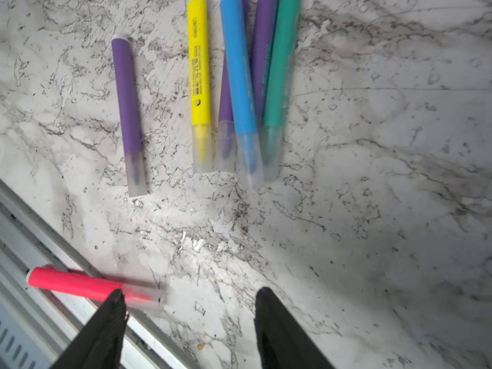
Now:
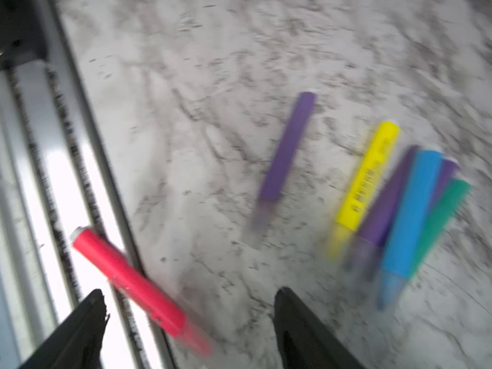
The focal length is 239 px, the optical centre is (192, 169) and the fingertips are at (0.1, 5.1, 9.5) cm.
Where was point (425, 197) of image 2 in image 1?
[238, 44]
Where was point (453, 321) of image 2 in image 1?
[358, 125]
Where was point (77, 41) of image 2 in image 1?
out of view
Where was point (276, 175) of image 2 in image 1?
[125, 126]
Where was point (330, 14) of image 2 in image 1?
out of view
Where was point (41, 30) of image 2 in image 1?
out of view
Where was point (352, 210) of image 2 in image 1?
[196, 105]
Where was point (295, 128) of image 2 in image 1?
[120, 77]
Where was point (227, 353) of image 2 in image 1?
[172, 283]
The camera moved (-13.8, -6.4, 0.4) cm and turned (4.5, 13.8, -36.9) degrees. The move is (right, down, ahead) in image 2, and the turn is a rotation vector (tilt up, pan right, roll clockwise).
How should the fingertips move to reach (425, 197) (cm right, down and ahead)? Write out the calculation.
Same point in image 1: (238, 44)
Lens distortion: small
Corrected for the turn = (238, 44) rotated by (-4.5, -13.8, 36.9) degrees = (238, 102)
Disparity in x = 238 - 425 = -187 px
Pixels from centre = 238 - 192 = 46 px
Depth = (focal length * move right - pixels from centre * move ahead) / disparity = (239 * (-13.8) - 46 * 0.4) / (-187) = (-3298.2 - 18.4) / (-187) = -3316.6 / (-187) = 17.7 cm
Right of the camera = (x - centre x) * depth / focal length = (425 - 192) * 17.7 / 239 = 17.3 cm
Down from the camera = (y - centre y) * depth / focal length = (197 - 169) * 17.7 / 239 = 2.1 cm
From the fingertips = (right, down, depth) - fingertips = (17.3, 2.1, 17.7) - (0.1, 5.1, 9.5) = (17.2, -3.0, 8.2) cm
Would the fingertips close on that exact spot? no
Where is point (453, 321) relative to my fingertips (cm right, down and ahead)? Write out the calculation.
Same point in image 1: (358, 125)
Lens distortion: small
Corrected for the turn = (358, 125) rotated by (-4.5, -13.8, 36.9) degrees = (276, 226)
Disparity in x = 276 - 453 = -177 px
Pixels from centre = 276 - 192 = 84 px
Depth = (focal length * move right - pixels from centre * move ahead) / disparity = (239 * (-13.8) - 84 * 0.4) / (-177) = (-3298.2 - 33.6) / (-177) = -3331.8 / (-177) = 18.8 cm
Right of the camera ~ 20.5 cm
Down from the camera ~ 11.2 cm
From the fingertips = (right, down, depth) - fingertips = (20.5, 11.2, 18.8) - (0.1, 5.1, 9.5) = (20.4, 6.1, 9.3) cm
Would the fingertips close on that exact spot? no
